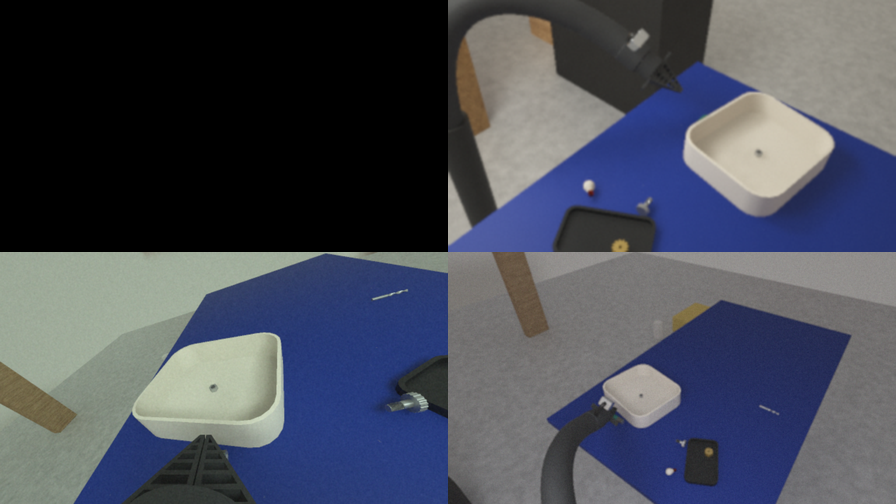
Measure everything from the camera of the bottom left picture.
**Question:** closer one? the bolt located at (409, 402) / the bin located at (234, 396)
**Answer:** Pretty sure it's the bolt.

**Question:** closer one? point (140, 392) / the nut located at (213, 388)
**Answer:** Pretty sure it's the nut located at (213, 388).

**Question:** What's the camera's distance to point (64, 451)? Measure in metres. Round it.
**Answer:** The camera is 1.73 metres from point (64, 451).

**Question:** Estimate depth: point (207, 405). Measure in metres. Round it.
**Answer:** 0.37 metres from the camera.

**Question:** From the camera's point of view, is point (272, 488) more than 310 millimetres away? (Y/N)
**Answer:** N

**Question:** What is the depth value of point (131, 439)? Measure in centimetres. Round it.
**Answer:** The camera is 37 centimetres from point (131, 439).

